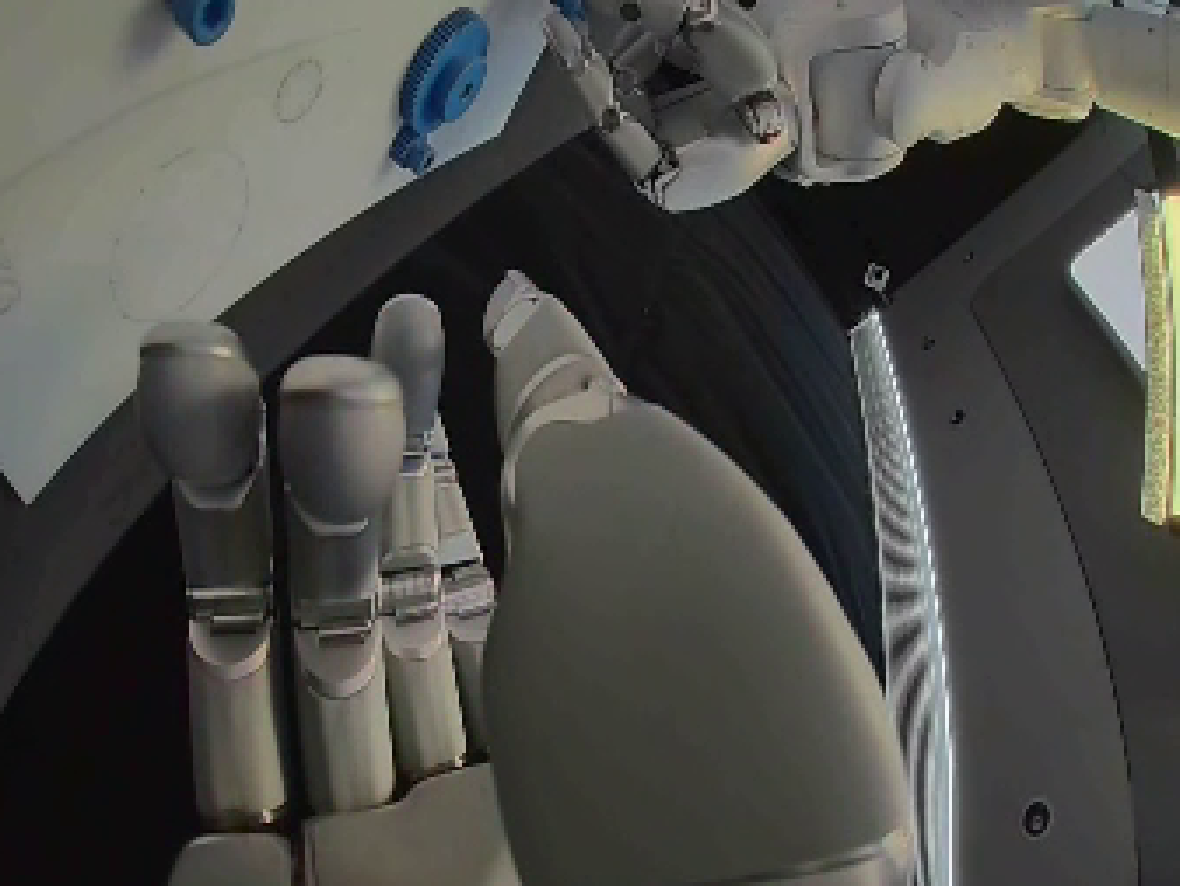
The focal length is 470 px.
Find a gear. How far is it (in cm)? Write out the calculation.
Pixel: (446, 71)
Opposite edges: (399, 167), (474, 17)
Span in pixels = sqrt((474 - 399)^2 + (167 - 17)^2) = 168 px
Physical span ≈ 7.7 cm
Depth = focal length * physical span / span in pixels = 470 * 7.7 / 168 = 21.5 cm
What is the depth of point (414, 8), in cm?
16.3
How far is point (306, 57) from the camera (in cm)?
13.4
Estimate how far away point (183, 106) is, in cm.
10.1
